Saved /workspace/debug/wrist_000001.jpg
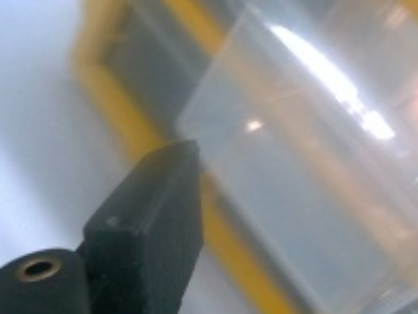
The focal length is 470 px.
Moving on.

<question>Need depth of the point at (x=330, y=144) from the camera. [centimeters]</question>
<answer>15.3</answer>
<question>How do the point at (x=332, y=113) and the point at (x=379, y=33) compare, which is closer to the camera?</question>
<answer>point at (x=332, y=113)</answer>
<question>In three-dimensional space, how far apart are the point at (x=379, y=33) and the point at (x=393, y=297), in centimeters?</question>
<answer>12.1</answer>
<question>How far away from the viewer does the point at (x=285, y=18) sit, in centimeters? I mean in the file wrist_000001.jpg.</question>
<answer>15.2</answer>
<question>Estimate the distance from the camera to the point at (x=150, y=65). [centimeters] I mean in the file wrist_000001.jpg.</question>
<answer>32.3</answer>
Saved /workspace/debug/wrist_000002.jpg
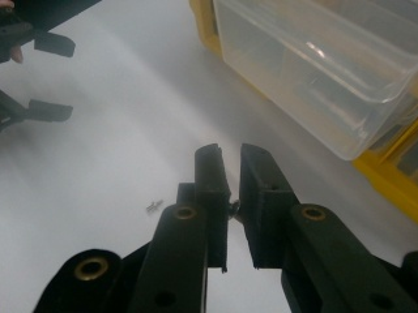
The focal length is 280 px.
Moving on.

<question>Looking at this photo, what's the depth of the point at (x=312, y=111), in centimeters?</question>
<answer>15.7</answer>
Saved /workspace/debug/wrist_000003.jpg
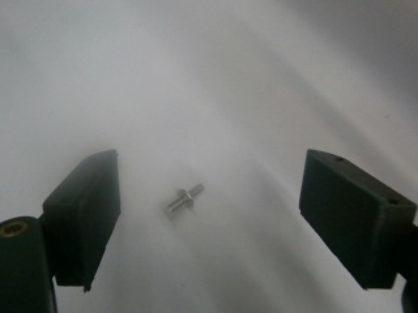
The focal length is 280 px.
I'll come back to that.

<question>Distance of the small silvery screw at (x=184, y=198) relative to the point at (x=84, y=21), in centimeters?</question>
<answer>11.3</answer>
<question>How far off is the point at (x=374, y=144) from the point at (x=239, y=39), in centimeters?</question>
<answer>8.1</answer>
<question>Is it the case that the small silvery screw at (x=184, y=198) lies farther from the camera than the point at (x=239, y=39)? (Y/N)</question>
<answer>N</answer>
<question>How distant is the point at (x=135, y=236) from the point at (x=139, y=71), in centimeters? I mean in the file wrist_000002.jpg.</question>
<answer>21.9</answer>
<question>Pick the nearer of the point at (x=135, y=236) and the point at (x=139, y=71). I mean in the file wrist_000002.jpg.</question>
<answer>point at (x=135, y=236)</answer>
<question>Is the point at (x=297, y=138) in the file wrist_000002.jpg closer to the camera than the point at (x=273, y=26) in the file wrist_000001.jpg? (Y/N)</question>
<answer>N</answer>
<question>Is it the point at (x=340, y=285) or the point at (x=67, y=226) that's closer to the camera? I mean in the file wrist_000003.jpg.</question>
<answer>point at (x=67, y=226)</answer>
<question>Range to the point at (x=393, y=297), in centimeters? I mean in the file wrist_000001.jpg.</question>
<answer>15.6</answer>
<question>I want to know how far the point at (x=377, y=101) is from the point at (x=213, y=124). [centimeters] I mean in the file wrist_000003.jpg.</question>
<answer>7.7</answer>
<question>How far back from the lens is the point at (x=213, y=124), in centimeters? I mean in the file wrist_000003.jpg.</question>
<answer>13.4</answer>
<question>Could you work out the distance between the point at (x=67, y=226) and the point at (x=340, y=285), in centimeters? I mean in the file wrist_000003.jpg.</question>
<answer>10.5</answer>
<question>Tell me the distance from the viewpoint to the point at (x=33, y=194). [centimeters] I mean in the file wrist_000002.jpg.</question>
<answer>31.1</answer>
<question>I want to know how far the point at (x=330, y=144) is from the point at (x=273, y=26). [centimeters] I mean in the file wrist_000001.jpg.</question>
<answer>4.3</answer>
